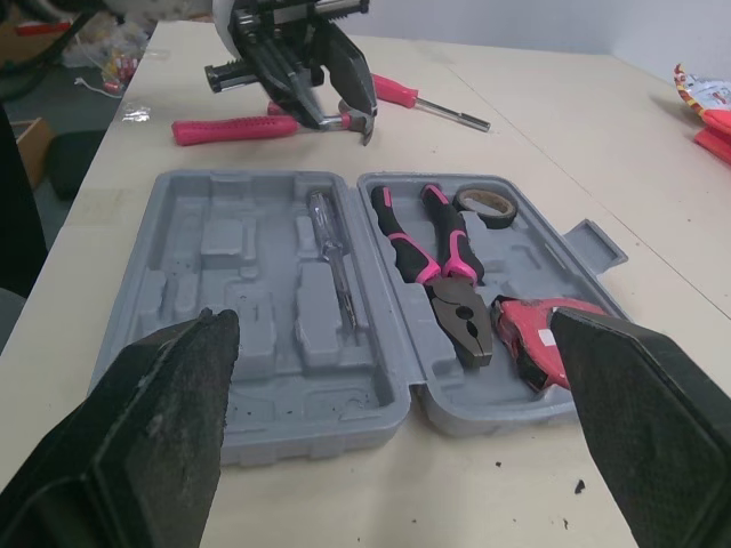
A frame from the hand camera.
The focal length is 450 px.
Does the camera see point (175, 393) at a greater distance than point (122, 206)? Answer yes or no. no
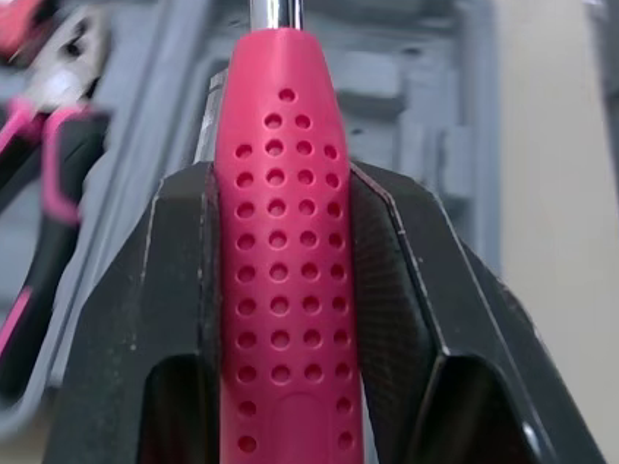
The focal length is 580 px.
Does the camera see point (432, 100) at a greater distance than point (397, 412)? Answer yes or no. yes
